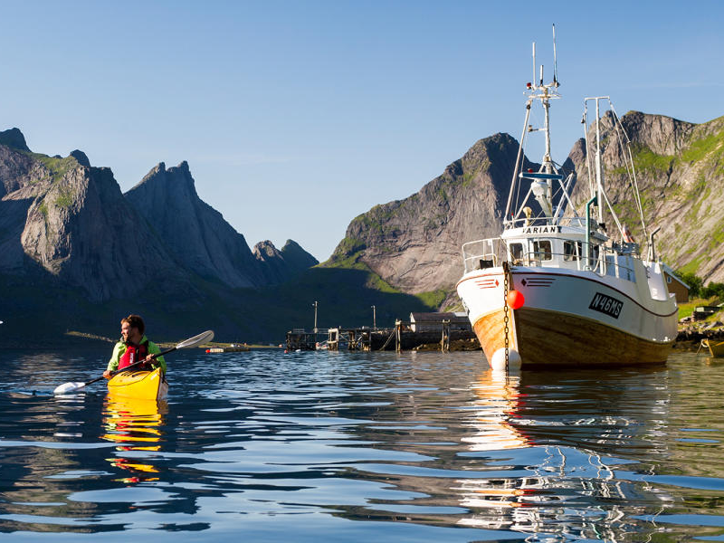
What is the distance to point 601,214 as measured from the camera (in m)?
49.4

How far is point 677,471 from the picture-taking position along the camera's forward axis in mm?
9971

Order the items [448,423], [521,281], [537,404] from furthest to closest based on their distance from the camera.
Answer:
1. [521,281]
2. [537,404]
3. [448,423]

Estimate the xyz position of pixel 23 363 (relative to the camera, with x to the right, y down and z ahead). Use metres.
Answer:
(-29.55, 8.03, 68.09)

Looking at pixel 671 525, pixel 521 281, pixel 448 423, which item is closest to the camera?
pixel 671 525

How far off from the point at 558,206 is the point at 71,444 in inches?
1372

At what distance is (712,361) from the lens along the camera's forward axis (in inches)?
1905

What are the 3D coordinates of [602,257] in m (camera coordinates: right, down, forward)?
(10.89, -0.64, 37.33)

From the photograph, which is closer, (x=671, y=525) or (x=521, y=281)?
(x=671, y=525)

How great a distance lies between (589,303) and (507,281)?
157 inches

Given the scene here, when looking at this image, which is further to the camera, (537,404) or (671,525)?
(537,404)

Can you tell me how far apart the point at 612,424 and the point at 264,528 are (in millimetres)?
10027

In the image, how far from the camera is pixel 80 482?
9.19 metres

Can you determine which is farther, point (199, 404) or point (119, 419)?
point (199, 404)

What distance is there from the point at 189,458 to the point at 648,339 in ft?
115

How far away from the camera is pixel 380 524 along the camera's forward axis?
7.25 meters

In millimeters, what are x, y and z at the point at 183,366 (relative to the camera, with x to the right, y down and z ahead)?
(-13516, 7160, 59854)

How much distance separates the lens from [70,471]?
393 inches

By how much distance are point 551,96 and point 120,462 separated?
41.0 metres

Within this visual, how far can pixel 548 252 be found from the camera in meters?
39.9

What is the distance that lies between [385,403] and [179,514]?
48.0ft

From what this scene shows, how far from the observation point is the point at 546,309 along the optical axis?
35.3m

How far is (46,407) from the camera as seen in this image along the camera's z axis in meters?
20.4
